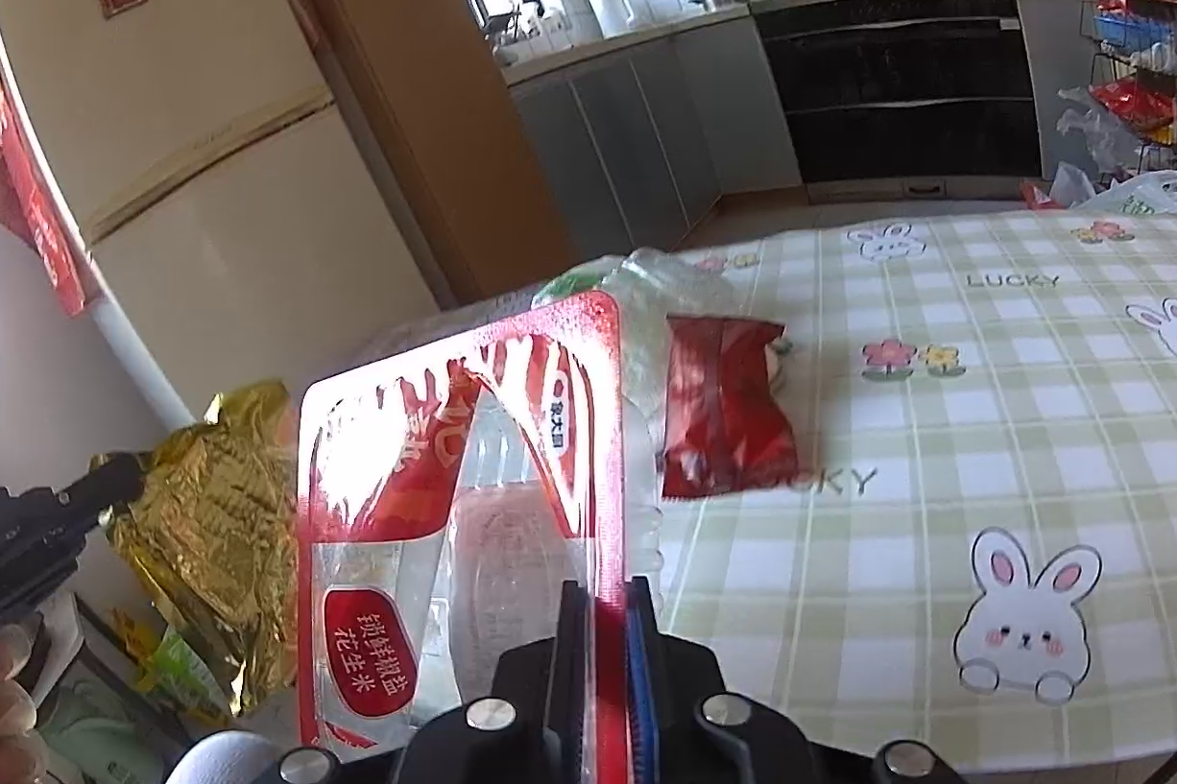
To bring the fridge at 228,230 to the horizontal middle of the image, push it to the right.
The side of the image the fridge at 228,230 must move toward to reach the red snack packet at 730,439 is the right.
from the camera's view, the red snack packet is, relative to the gold foil wrapper, on the right.
